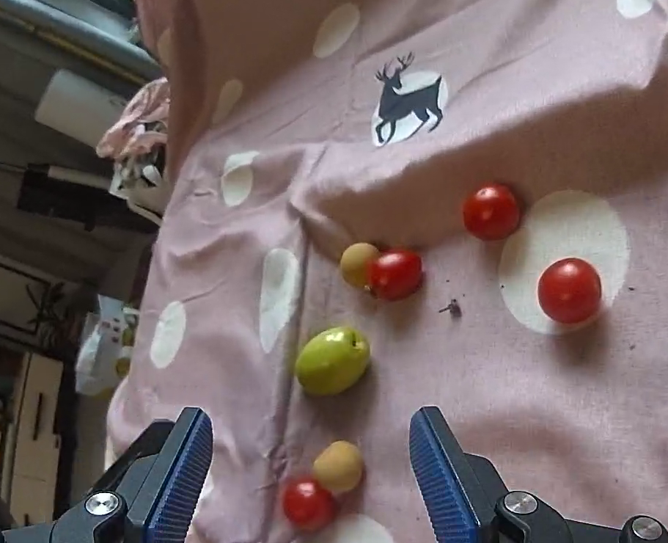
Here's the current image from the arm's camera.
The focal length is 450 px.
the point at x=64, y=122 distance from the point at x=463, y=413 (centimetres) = 116.6
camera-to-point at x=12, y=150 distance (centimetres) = 124.6
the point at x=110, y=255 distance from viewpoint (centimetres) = 203.7
